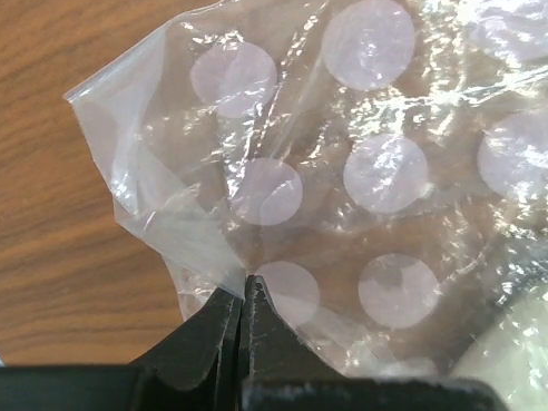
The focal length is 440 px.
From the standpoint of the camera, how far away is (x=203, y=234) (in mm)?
152

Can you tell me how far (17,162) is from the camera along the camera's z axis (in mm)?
170

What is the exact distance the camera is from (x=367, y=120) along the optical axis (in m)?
0.13

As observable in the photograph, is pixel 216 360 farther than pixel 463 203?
No

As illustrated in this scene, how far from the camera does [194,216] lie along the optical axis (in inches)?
5.93

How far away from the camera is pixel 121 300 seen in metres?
0.19

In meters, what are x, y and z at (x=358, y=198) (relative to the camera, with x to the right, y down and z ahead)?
(0.026, -0.002, 0.135)

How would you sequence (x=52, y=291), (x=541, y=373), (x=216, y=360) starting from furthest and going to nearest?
(x=52, y=291)
(x=541, y=373)
(x=216, y=360)

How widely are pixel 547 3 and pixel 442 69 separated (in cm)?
2.8

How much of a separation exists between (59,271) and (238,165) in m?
0.10

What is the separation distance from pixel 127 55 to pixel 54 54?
28mm

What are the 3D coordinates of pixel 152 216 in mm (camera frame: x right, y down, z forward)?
(-44, 4, 157)

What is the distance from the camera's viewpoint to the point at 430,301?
0.14 m

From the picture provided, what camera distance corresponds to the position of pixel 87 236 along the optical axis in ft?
0.58

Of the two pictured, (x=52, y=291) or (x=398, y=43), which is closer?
(x=398, y=43)

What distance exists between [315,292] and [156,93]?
0.282 feet

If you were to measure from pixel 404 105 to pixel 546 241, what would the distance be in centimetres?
5.6

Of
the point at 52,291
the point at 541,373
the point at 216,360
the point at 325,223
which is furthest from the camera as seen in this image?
the point at 52,291

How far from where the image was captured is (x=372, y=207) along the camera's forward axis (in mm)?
135

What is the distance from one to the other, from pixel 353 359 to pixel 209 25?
12.1 cm

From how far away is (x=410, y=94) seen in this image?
0.400 ft

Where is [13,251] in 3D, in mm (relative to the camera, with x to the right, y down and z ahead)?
(-115, 20, 190)
